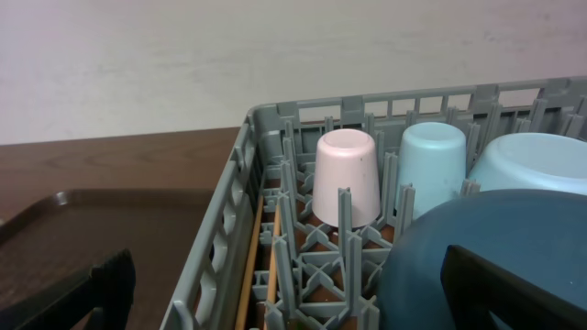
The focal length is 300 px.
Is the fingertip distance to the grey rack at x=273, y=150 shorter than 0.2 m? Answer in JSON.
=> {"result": false}
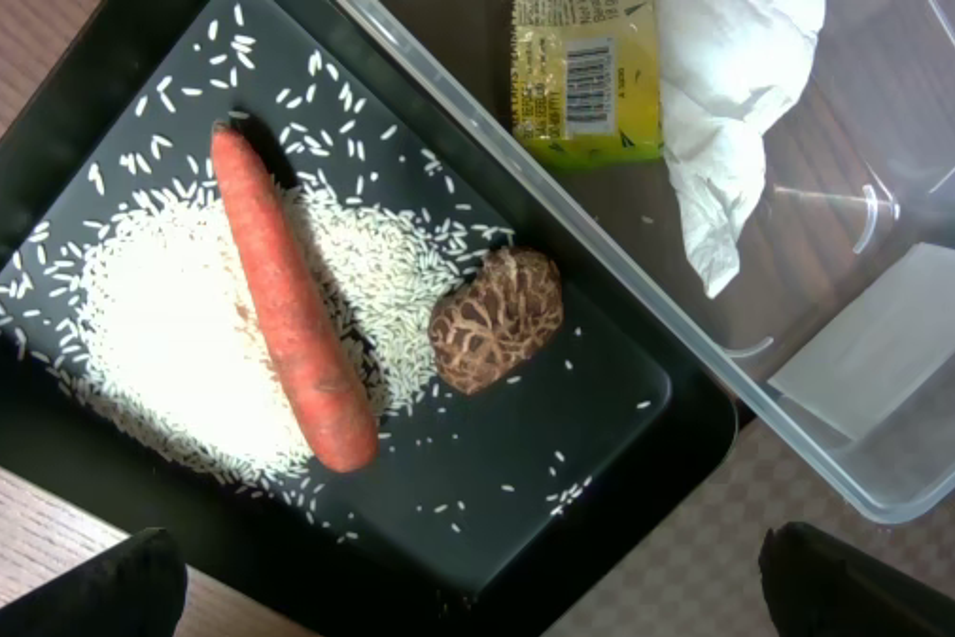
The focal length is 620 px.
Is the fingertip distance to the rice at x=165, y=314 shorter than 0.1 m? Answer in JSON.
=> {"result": false}
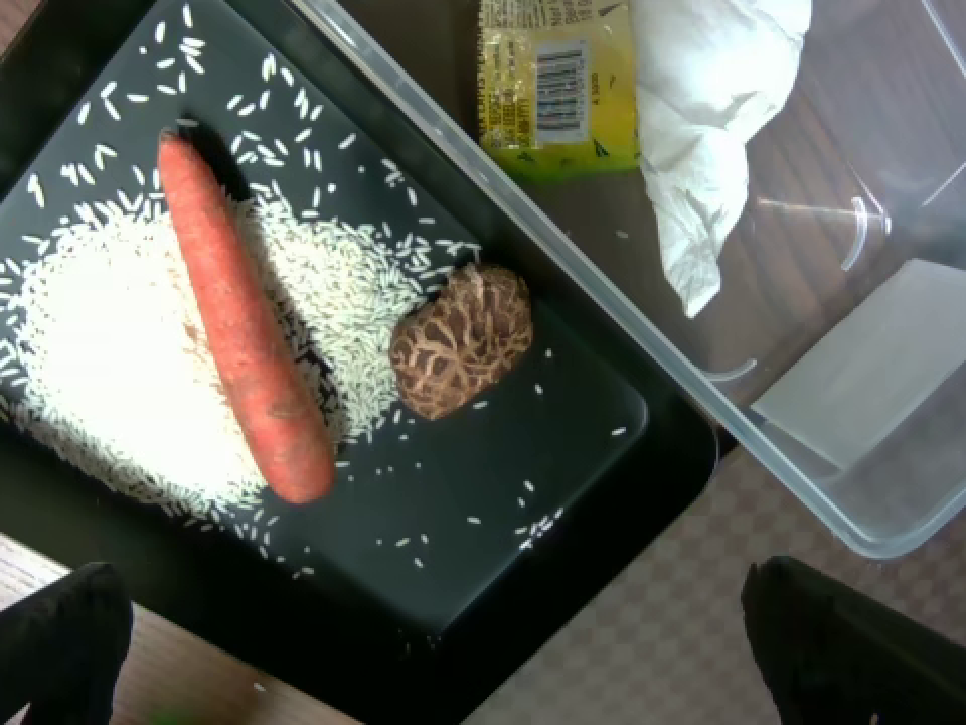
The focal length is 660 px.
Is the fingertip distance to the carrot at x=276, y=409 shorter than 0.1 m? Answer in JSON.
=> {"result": false}
